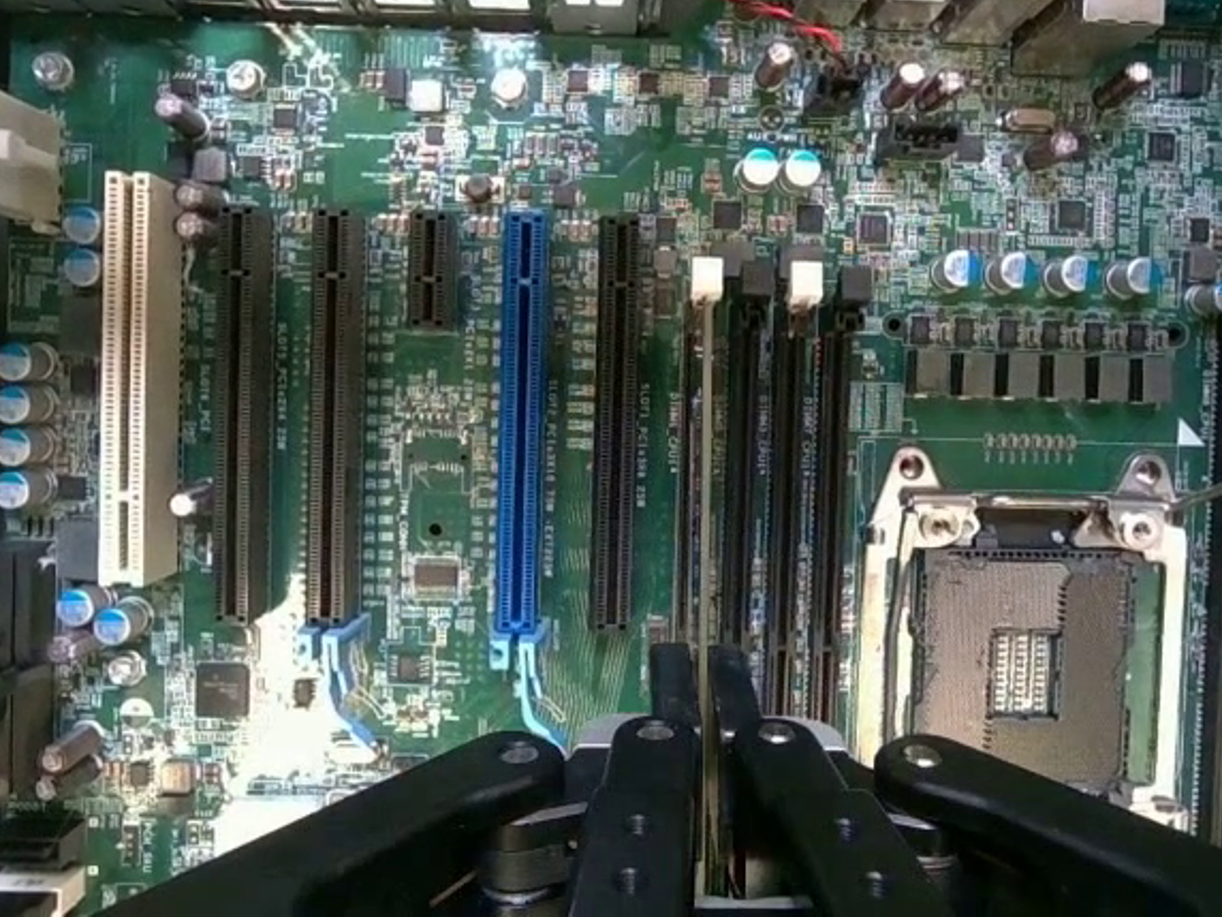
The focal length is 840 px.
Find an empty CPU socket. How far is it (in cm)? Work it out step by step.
Pixel: (1020, 653)
Edge pixels: (862, 612), (1184, 625)
Span in the image = √((1184 − 862)² + (625 − 612)²) = 322 px
Physical span ≈ 7.6 cm
Depth = focal length × physical span ÷ span in the image = 840 × 7.6 ÷ 322 = 19.8 cm
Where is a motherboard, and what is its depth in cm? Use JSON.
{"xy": [443, 511], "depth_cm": 18.9}
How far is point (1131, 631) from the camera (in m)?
0.193
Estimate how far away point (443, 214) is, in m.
0.181
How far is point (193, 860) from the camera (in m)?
0.189
